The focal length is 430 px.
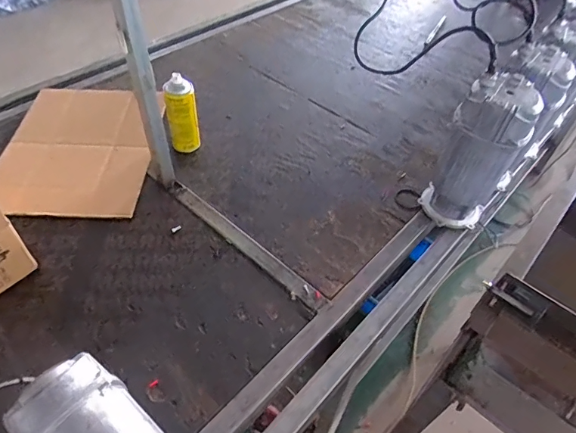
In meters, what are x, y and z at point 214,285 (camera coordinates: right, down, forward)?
(-0.136, 0.128, 0.790)

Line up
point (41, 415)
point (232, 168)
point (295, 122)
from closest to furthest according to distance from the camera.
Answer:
point (41, 415) < point (232, 168) < point (295, 122)

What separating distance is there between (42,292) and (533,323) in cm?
88.7

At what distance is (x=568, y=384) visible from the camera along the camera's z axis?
0.736 metres

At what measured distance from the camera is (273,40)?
149.3 centimetres

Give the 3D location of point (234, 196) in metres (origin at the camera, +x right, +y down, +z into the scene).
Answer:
(-0.120, -0.045, 0.965)

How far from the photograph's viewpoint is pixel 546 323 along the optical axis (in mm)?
758

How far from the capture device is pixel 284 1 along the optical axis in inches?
74.40

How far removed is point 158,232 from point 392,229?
1.610 feet

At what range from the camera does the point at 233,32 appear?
151.0 centimetres

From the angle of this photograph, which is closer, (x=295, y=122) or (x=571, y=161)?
(x=295, y=122)

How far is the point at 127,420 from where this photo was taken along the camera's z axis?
0.530 m

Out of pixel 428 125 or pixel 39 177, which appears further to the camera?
pixel 428 125

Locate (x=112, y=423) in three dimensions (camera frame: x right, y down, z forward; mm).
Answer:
(-212, 250, 517)

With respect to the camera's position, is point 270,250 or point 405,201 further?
point 405,201

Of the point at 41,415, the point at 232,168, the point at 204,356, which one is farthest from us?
the point at 232,168

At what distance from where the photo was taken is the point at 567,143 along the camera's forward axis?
2.209 metres

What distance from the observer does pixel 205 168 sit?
102.2 centimetres

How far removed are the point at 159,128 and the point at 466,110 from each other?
0.576 meters

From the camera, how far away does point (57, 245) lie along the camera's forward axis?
2.772ft

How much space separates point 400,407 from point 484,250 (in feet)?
2.654

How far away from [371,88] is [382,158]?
31.2 centimetres

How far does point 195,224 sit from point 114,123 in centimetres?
42.9
